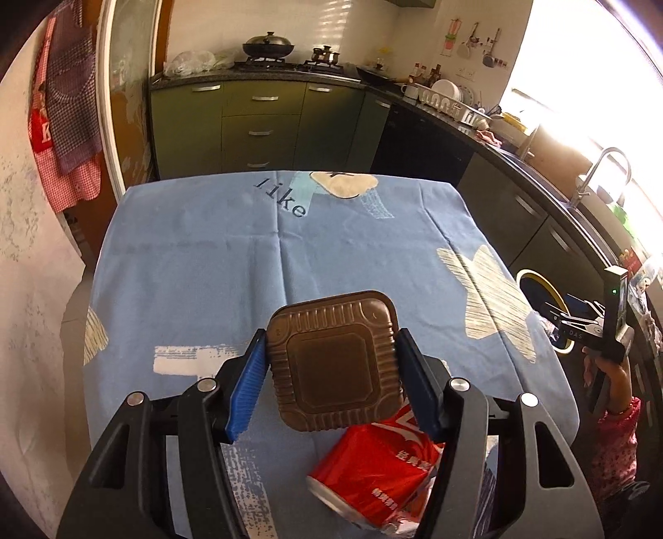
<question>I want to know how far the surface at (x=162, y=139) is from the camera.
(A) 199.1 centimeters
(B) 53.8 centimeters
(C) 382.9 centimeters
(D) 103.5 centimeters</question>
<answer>(D)</answer>
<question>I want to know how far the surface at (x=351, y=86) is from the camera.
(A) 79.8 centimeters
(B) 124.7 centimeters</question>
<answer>(B)</answer>
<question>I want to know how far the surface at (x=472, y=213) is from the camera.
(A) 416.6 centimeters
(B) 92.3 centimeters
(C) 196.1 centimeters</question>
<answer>(B)</answer>
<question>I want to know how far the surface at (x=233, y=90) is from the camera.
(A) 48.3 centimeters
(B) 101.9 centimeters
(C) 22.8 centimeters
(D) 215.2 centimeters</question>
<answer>(B)</answer>
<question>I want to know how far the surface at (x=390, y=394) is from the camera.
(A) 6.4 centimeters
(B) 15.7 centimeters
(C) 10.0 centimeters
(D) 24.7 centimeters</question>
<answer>(C)</answer>
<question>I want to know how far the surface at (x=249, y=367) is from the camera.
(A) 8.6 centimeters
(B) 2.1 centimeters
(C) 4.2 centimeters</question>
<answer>(A)</answer>
